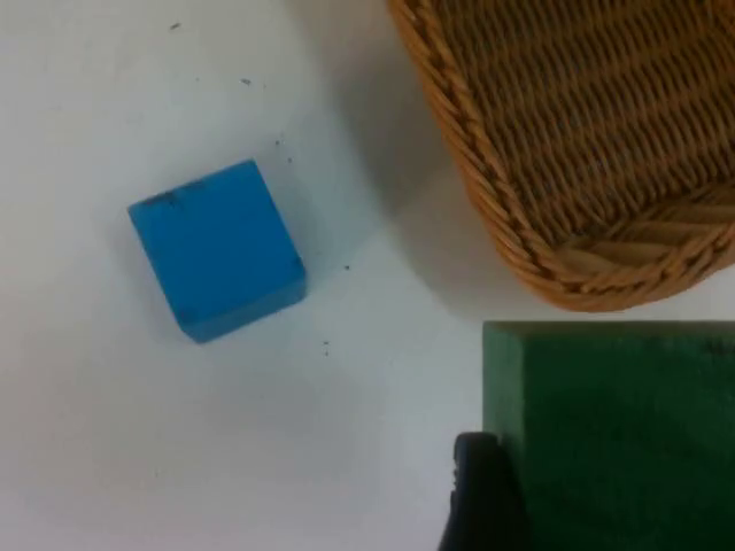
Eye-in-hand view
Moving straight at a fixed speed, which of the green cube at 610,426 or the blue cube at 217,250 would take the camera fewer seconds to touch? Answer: The green cube
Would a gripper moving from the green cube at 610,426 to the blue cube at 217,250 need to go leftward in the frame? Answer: Yes
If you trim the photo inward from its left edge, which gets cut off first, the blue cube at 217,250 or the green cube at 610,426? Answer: The blue cube
